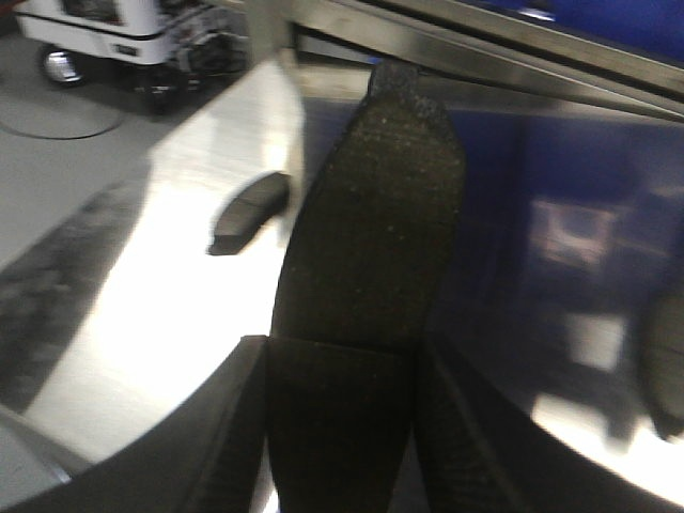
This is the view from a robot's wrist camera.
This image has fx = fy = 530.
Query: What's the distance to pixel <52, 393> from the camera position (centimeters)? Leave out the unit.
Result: 33.2
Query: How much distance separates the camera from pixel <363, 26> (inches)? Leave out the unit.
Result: 26.3
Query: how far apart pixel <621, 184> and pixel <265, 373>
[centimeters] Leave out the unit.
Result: 47.8
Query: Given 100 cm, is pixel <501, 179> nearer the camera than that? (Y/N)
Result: Y
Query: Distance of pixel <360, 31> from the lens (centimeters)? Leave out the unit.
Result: 67.5
